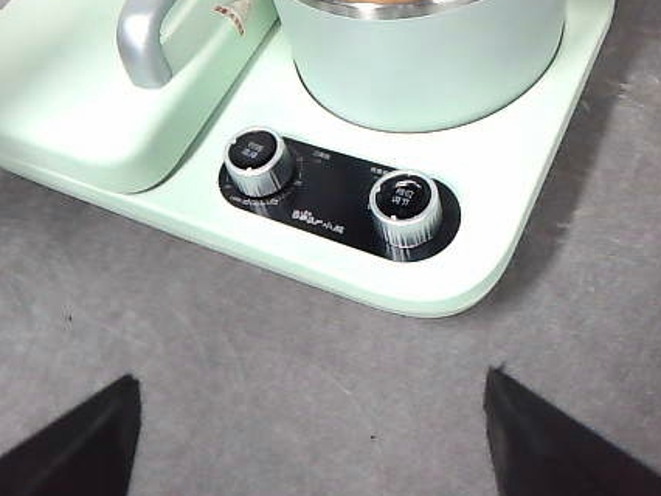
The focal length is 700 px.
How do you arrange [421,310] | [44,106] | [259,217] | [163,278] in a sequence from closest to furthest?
[421,310] → [259,217] → [44,106] → [163,278]

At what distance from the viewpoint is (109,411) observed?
0.105 m

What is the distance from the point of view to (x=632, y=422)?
0.333 m

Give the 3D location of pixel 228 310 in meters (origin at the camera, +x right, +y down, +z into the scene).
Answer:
(-0.059, 0.036, 0.403)

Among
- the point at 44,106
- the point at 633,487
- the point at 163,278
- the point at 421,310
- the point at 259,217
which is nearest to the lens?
the point at 633,487

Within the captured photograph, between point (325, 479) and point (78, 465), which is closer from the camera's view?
point (78, 465)

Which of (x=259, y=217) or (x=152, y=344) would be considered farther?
(x=152, y=344)

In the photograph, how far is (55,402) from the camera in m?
0.395

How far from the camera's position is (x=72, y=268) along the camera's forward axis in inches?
17.35

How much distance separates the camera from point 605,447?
95 mm

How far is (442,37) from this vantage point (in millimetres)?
318

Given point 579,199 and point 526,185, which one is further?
point 579,199

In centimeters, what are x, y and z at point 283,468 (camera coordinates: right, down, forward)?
(-2.4, 11.0, 35.2)

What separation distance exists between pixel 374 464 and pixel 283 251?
113 mm

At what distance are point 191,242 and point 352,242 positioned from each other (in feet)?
0.335

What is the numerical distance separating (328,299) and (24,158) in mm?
200

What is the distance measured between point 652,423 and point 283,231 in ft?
0.643

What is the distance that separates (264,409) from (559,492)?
289 mm

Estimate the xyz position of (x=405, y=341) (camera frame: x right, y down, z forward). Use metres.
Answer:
(0.040, 0.050, 0.374)

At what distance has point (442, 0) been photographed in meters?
0.302

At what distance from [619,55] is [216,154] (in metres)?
0.260

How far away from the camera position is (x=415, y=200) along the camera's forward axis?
0.330 metres

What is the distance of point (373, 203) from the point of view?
333 mm
